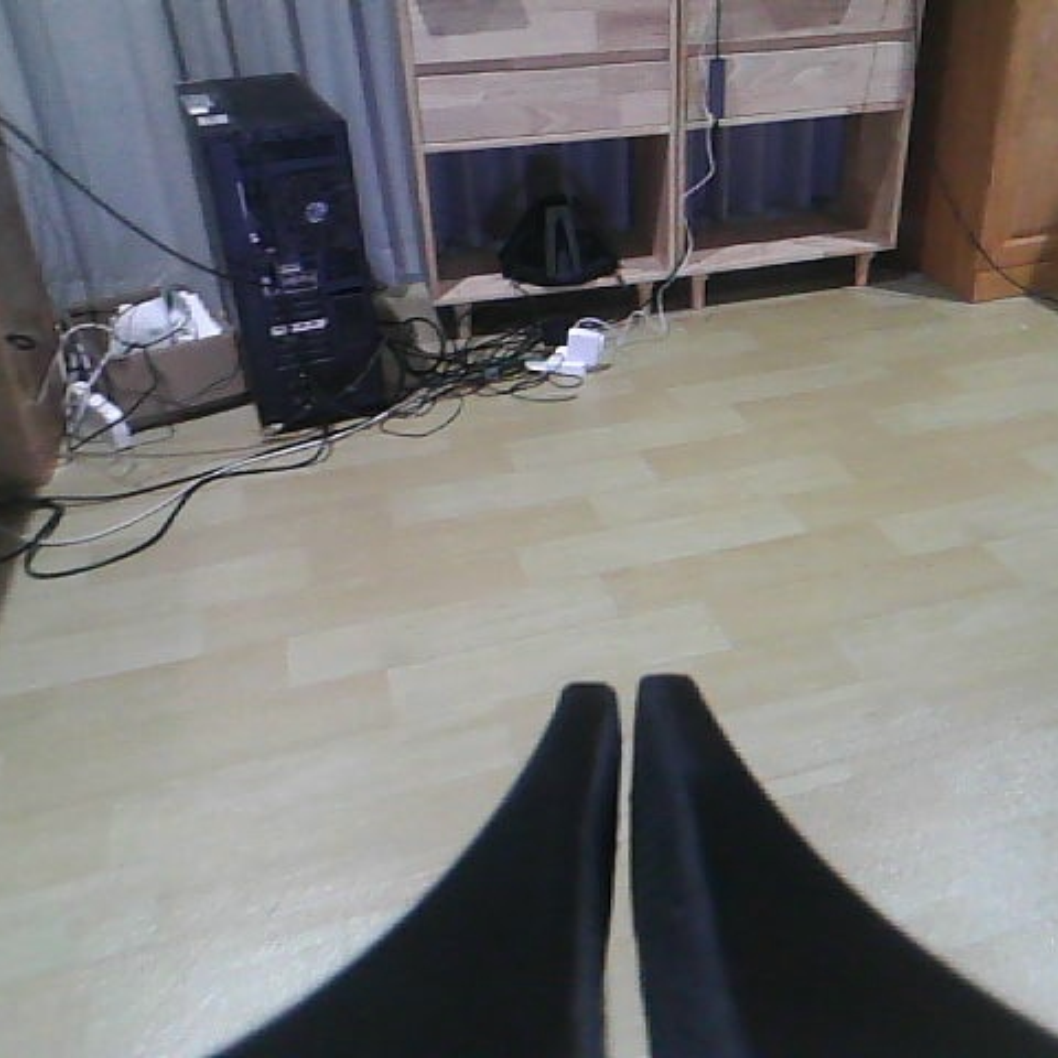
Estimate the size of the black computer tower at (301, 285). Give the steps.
Physical span ≈ 70.4 cm
Edge pixels: (254, 79), (333, 420)
Span in the image = √((333 − 254)² + (420 − 79)²) = 350 px
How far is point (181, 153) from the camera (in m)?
2.49
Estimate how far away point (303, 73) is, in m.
2.54
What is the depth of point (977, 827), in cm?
126.6
